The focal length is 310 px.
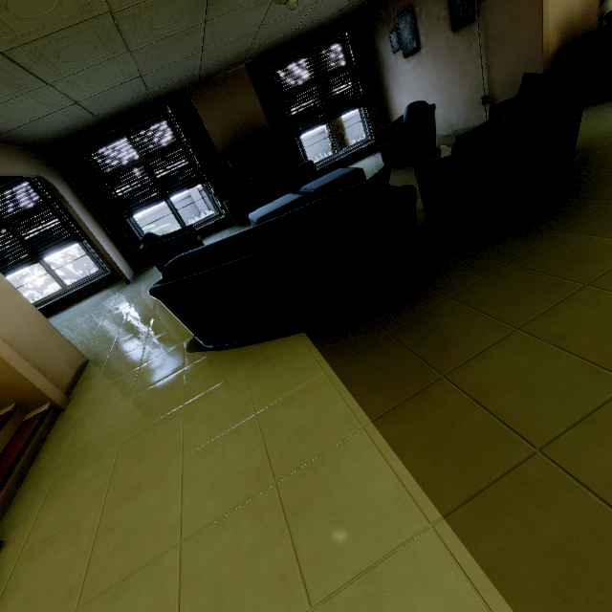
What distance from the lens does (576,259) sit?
1.93m

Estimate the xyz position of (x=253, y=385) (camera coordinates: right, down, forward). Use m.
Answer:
(-0.36, 0.56, 2.14)

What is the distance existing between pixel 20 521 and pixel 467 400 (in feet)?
9.10

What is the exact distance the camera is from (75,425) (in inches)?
104

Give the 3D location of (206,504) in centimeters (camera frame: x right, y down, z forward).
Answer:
(-50, 99, 153)

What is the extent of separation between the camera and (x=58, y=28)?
2.69m

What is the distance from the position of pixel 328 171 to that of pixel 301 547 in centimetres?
803

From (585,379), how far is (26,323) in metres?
4.45

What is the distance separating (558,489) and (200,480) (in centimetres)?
160

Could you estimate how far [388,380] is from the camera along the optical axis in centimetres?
172

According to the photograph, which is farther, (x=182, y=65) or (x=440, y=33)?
(x=440, y=33)

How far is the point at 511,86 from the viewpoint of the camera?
4.91 m

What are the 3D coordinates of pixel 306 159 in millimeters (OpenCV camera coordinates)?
(12, -3631, 7570)

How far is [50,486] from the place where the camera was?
211cm

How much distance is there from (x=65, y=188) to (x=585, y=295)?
7.79 metres

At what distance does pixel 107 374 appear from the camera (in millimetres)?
3242

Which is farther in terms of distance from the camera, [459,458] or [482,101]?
[482,101]

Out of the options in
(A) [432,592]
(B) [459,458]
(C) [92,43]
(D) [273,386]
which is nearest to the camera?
(A) [432,592]

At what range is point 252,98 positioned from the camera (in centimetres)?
666

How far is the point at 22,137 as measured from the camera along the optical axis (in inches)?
187

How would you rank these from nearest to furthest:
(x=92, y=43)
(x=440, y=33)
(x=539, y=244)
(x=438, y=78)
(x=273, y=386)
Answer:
(x=273, y=386)
(x=539, y=244)
(x=92, y=43)
(x=440, y=33)
(x=438, y=78)

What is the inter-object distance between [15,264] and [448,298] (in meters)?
8.24
